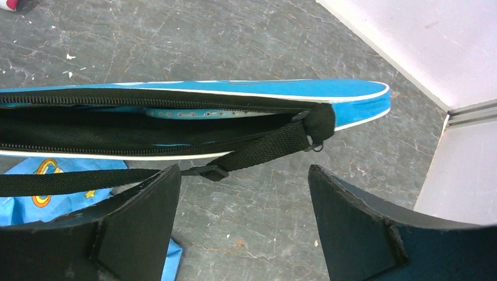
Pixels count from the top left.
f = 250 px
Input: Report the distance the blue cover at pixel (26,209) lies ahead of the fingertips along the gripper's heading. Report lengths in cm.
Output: about 4.3 cm
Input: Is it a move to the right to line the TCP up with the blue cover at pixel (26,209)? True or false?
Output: false
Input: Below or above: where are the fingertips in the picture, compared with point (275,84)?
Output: below
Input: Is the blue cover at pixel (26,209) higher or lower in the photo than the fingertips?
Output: lower
